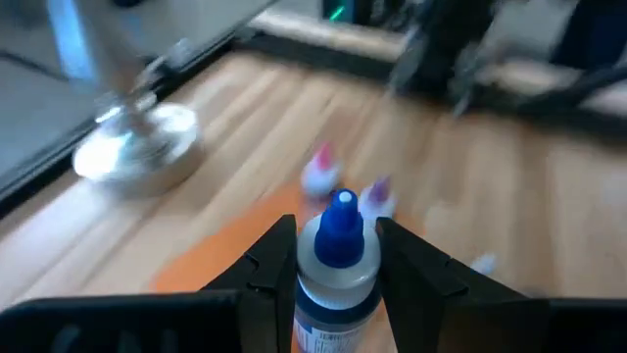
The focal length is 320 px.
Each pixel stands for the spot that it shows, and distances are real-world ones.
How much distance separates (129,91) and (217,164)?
0.13 m

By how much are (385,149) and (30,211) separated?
0.43 m

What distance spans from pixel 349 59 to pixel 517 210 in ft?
1.24

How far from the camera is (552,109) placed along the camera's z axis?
0.46 m

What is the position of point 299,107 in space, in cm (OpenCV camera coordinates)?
(-2.6, -11.4, 50.1)

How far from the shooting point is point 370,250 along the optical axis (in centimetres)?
9.4

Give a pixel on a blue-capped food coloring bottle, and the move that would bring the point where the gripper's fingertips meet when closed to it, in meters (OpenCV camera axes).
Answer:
(338, 257), offset (-0.004, 0.002, -0.022)

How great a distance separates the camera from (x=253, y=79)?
554mm

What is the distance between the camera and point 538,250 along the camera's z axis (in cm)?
33.7

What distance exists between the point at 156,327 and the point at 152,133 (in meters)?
0.38

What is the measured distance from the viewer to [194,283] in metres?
0.24

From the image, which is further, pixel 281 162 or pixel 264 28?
pixel 264 28

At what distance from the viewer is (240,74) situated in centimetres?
56.6

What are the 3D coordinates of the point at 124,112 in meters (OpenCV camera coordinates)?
(-0.205, -0.072, 0.338)

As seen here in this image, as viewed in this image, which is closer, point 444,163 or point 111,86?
point 111,86

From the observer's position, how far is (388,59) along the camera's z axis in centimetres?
59.5

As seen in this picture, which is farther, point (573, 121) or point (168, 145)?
point (573, 121)

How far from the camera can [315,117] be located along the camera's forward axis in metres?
0.48
